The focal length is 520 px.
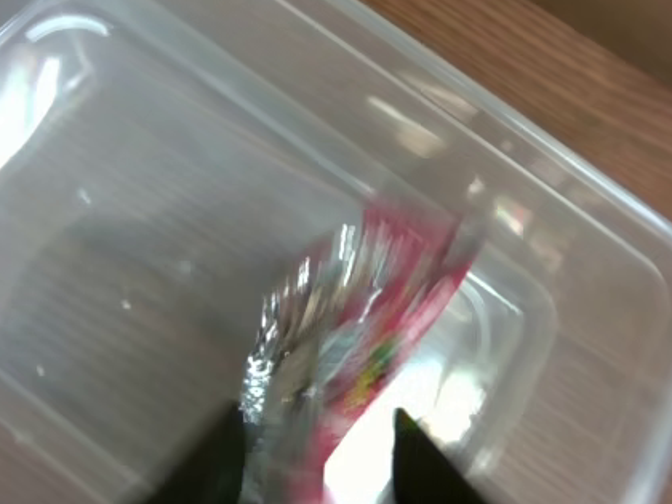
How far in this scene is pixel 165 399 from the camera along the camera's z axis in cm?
23.5

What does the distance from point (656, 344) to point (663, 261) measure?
47 mm

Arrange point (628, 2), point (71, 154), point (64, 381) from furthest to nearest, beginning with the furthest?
point (628, 2) > point (71, 154) > point (64, 381)

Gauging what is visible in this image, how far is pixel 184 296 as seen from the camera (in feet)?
0.81

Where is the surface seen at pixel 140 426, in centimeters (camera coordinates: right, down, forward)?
(-8.8, 7.8, 23.1)

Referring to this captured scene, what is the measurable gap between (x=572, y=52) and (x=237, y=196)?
221 millimetres

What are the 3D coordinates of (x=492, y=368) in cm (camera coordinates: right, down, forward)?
(7.7, 5.8, 26.2)

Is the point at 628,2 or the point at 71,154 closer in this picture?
the point at 71,154

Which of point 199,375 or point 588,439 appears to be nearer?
point 199,375

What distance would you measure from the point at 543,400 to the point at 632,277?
0.285 feet

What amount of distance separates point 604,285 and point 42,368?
11.17 inches

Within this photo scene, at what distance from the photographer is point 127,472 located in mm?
226

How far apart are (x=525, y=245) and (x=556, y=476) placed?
0.12 meters

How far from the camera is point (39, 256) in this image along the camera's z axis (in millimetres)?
242

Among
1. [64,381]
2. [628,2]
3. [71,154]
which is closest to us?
[64,381]

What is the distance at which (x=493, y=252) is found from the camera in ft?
0.91

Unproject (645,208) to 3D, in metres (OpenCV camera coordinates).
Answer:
(0.175, -0.025, 0.297)

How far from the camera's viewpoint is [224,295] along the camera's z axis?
25.0cm

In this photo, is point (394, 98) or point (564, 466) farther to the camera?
point (394, 98)

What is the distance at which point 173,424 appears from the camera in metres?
0.23

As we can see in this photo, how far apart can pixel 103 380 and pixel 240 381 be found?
62 mm

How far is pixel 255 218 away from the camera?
26.1 centimetres

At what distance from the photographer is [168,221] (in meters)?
0.25
